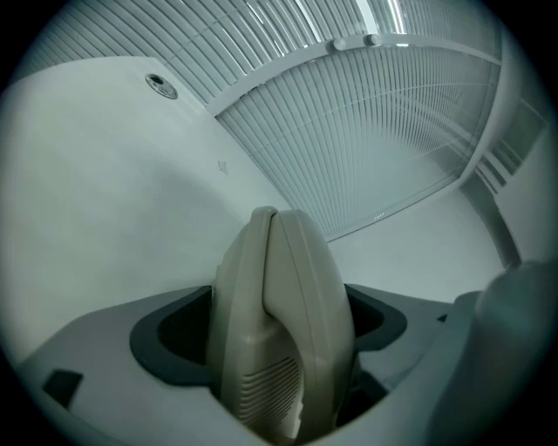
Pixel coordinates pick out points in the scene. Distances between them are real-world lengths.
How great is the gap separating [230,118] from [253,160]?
0.480ft

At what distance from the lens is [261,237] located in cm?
10.1

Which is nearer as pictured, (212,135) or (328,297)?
(328,297)

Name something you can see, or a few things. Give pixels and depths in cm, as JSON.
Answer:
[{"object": "handset", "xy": [283, 306], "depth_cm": 7.3}]

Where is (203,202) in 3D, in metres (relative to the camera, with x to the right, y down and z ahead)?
(-0.102, -0.026, 0.161)

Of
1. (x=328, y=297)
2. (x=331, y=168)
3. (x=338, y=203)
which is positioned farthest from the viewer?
(x=338, y=203)

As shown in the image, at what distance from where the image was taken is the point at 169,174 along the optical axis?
12.2 centimetres

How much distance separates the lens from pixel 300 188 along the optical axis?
0.546 meters

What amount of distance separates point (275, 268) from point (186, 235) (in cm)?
10.1

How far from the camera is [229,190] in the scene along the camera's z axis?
23.2 centimetres

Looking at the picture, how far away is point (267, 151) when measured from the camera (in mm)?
382

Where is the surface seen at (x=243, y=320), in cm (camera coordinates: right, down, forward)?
(-2.2, 6.1, 6.8)

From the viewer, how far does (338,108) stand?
289 mm

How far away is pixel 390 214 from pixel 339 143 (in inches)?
34.78

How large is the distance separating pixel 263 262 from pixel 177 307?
0.212 feet

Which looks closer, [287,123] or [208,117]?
[208,117]

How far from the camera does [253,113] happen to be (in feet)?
0.923

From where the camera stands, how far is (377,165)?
0.488 m
